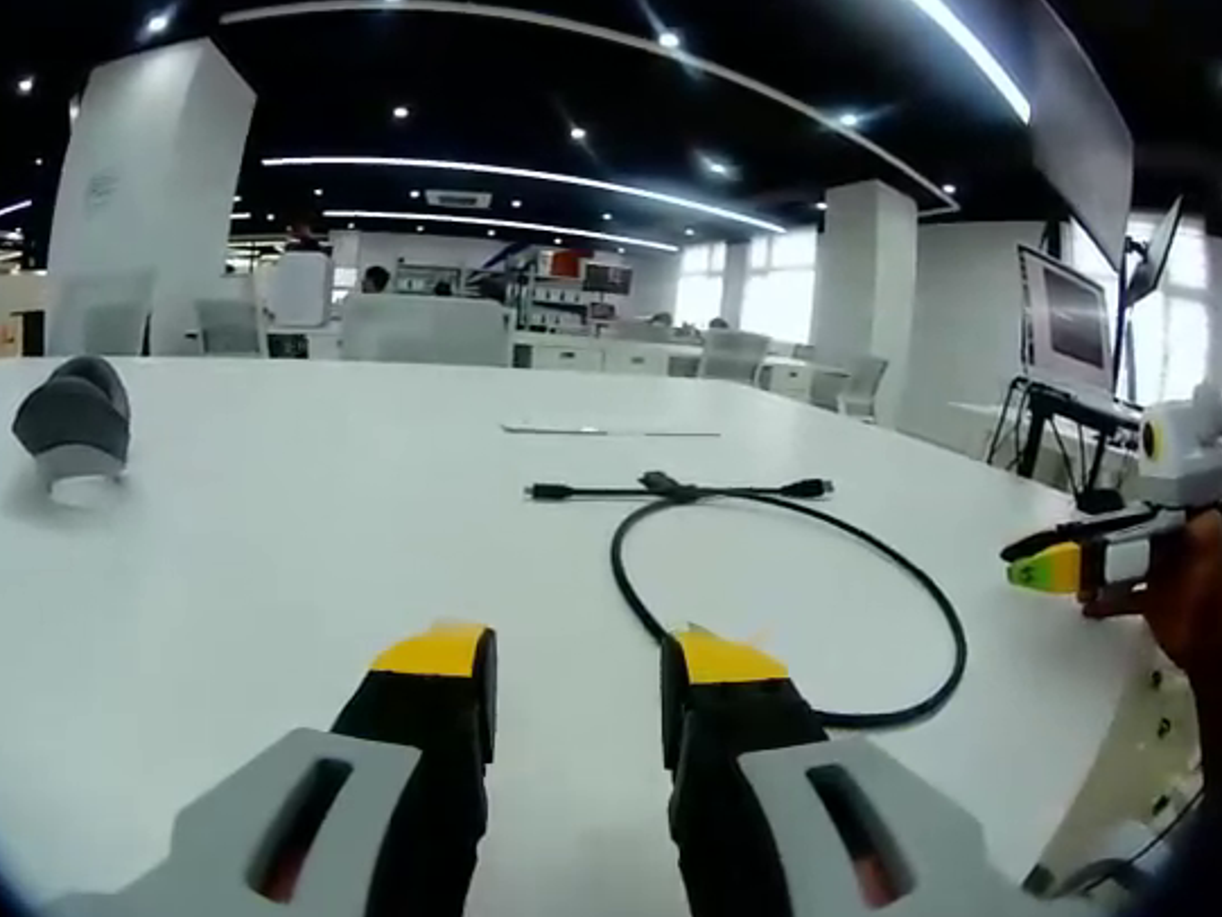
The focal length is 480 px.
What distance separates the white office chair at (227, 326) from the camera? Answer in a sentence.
The range from the camera to the white office chair at (227, 326) is 2038 millimetres.
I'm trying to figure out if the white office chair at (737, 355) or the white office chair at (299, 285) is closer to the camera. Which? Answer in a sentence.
In the depth comparison of the white office chair at (737, 355) and the white office chair at (299, 285), the closer one is the white office chair at (299, 285).
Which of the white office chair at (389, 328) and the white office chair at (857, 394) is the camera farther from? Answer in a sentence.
Between the white office chair at (389, 328) and the white office chair at (857, 394), the more distant from the lens is the white office chair at (857, 394).
